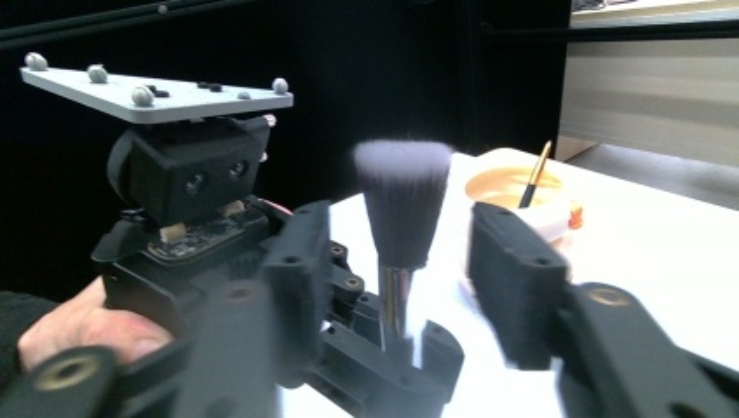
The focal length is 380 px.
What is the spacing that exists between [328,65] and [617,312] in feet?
3.206

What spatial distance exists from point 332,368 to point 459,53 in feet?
3.880

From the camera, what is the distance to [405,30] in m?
1.031

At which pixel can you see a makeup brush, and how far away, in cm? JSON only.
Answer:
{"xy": [401, 209], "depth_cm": 8.5}

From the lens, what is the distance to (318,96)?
0.958m

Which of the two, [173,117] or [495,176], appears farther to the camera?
[495,176]

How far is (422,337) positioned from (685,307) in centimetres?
29.2

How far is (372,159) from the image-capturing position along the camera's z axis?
8.8 cm

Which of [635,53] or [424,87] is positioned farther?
[635,53]

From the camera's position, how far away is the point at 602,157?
1856 millimetres

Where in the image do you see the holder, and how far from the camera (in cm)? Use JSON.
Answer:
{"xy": [513, 185], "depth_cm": 34.9}

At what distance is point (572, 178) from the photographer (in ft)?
1.752

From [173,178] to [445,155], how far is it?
3.53 inches

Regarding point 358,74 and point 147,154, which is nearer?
point 147,154

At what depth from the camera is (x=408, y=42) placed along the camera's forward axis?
1.046 metres

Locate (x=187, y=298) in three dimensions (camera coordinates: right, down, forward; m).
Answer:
(-0.057, 0.029, 0.120)

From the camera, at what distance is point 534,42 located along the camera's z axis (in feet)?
3.884

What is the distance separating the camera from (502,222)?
89 millimetres

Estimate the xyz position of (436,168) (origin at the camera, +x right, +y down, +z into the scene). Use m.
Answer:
(0.015, -0.009, 0.083)
